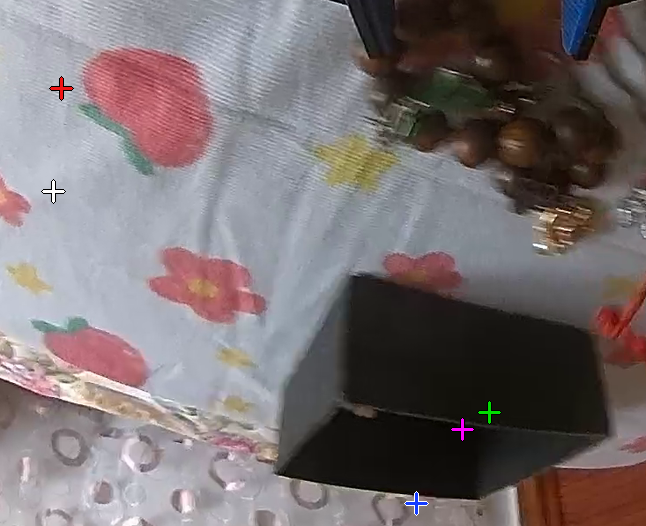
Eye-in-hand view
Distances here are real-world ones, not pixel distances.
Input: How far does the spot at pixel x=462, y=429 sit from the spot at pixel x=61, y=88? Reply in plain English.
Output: Straight-line distance, the spot at pixel x=61, y=88 to the spot at pixel x=462, y=429: 279 mm.
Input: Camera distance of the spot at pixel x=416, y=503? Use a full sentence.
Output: The spot at pixel x=416, y=503 appears at a camera distance of 2090 mm.
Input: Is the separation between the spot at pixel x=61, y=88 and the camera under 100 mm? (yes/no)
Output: no
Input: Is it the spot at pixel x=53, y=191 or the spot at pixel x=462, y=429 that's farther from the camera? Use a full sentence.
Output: Between the spot at pixel x=53, y=191 and the spot at pixel x=462, y=429, the more distant from the lens is the spot at pixel x=462, y=429.
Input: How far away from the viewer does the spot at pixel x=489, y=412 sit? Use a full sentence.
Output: The camera sees the spot at pixel x=489, y=412 at a depth of 200 mm.
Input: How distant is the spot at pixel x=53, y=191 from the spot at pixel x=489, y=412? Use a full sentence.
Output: The 3D distance between the spot at pixel x=489, y=412 and the spot at pixel x=53, y=191 comes to 197 mm.
